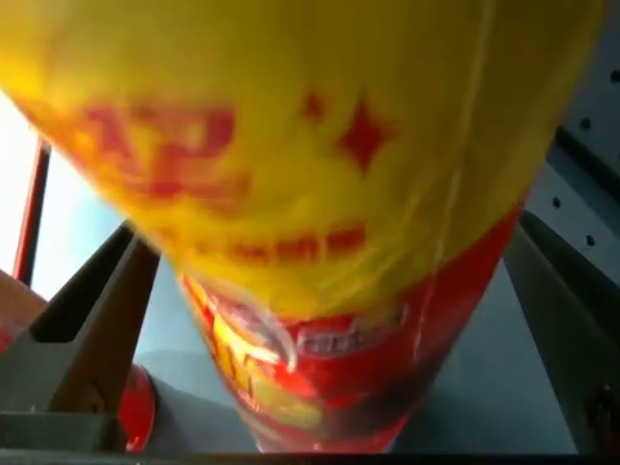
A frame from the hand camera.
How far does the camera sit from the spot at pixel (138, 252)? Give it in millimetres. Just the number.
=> 100
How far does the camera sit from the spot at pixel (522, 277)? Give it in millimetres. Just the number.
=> 106
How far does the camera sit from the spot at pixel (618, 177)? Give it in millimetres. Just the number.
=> 203
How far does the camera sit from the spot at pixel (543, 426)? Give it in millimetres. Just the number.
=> 190
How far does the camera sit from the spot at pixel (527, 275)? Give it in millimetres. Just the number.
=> 103
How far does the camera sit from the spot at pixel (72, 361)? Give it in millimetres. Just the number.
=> 73
